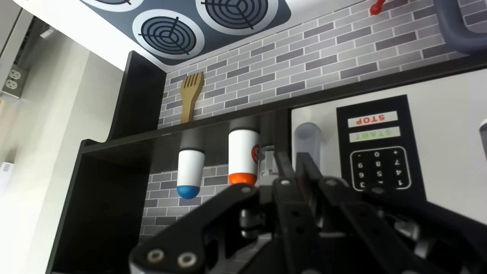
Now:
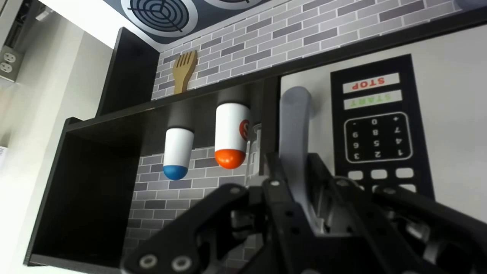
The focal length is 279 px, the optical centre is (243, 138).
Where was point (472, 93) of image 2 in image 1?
[460, 132]
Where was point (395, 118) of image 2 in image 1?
[395, 152]
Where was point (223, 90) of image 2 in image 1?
[235, 119]
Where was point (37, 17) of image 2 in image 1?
[41, 35]
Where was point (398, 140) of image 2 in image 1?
[398, 172]
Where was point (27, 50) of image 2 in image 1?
[32, 67]
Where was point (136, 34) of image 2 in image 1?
[145, 56]
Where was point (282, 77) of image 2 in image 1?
[292, 110]
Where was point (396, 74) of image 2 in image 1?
[394, 112]
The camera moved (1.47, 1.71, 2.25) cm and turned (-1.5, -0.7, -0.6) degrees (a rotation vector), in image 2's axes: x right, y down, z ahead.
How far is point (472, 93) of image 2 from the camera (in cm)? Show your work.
Match in image 1: (460, 132)
Lens distortion: small
With the camera's turn undone = (460, 132) rotated by (1.5, 0.7, 0.6) degrees = (466, 127)
Parallax in y = 127 - 93 = 34 px
Pixels from centre = 127 - 138 = -11 px
Depth = (focal length * move down - pixels from centre * move ahead) / parallax = (279 * 1.71 - (-11) * 2.25) / 34 = (477.09 - (-24.75)) / 34 = 501.84 / 34 = 14.8 cm
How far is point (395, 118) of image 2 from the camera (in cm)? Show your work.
Match in image 1: (395, 152)
Lens distortion: small
With the camera's turn undone = (395, 152) rotated by (1.5, 0.7, 0.6) degrees = (399, 146)
Parallax in y = 146 - 118 = 28 px
Pixels from centre = 146 - 138 = 8 px
Depth = (focal length * move down - pixels from centre * move ahead) / parallax = (279 * 1.71 - 8 * 2.25) / 28 = (477.09 - 18) / 28 = 459.09 / 28 = 16.4 cm
